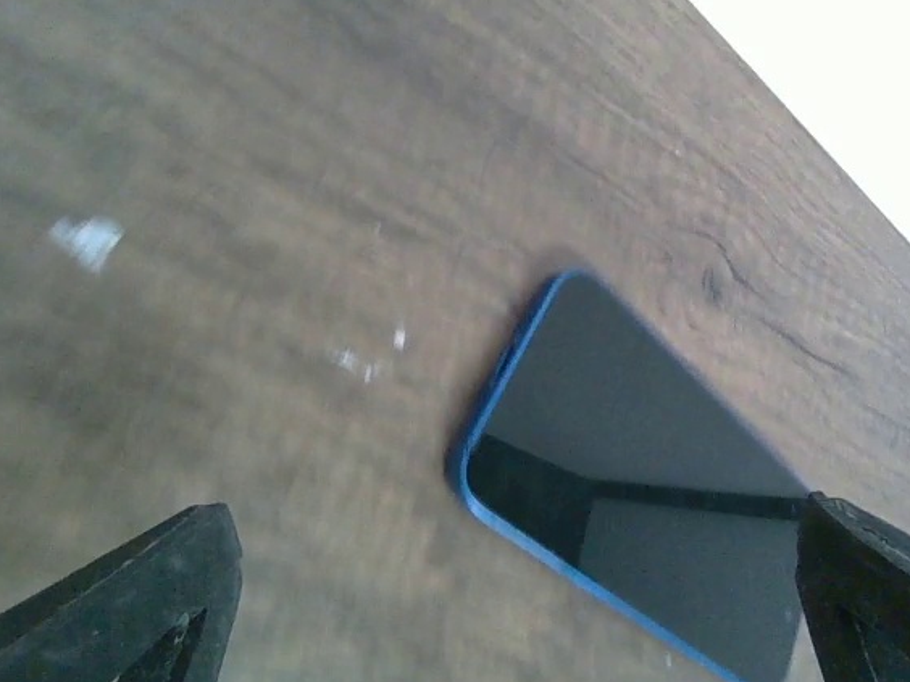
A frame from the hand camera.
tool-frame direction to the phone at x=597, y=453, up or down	down
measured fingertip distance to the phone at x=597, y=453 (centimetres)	7.7
